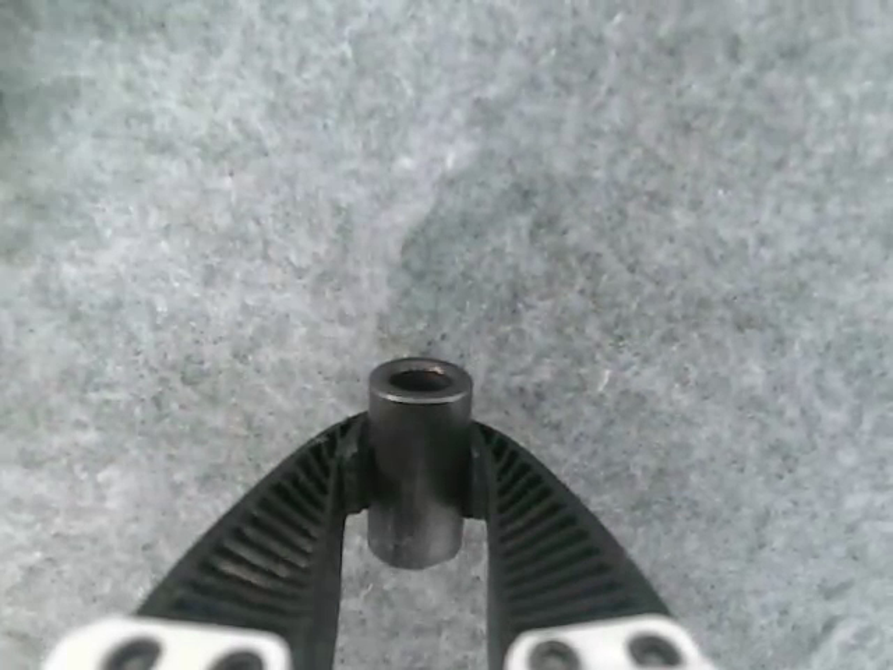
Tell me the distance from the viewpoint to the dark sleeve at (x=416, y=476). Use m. About 0.112m
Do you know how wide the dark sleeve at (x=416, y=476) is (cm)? About 1.9cm
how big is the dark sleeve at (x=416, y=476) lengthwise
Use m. About 0.039m
